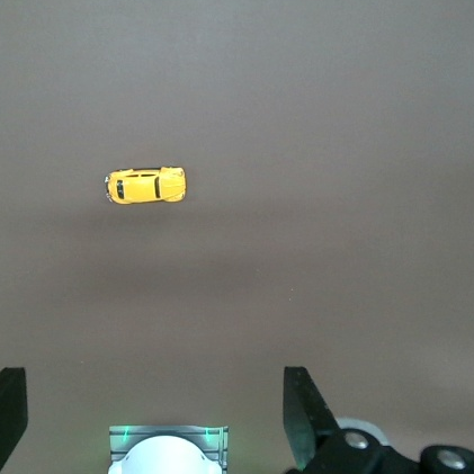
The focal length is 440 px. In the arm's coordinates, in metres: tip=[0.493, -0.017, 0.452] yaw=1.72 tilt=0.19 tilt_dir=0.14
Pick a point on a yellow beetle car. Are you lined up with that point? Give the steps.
Yellow beetle car: pixel (133, 186)
Going straight down, the gripper lands at: (175, 163)
Offset right in the picture ≈ -0.056 m
Offset up in the picture ≈ -0.024 m
Picture right, in the arm's axes = (cos(yaw), sin(yaw)) = (cos(1.72), sin(1.72)) = (-0.149, 0.989)
Picture up, in the arm's axes = (-sin(yaw), cos(yaw)) = (-0.989, -0.149)
Move = offset right · picture right + offset up · picture up = -0.056 · (-0.149, 0.989) + (-0.024) · (-0.989, -0.149) = (0.032, -0.052) m
Goal = tip + move = (0.493, -0.017) + (0.032, -0.052) = (0.525, -0.069) m
Distance to move = √(0.032² + (-0.052)²) = 0.061 m
Lined up (within 0.02 m)? 0.061 ≥ 0.02, so no
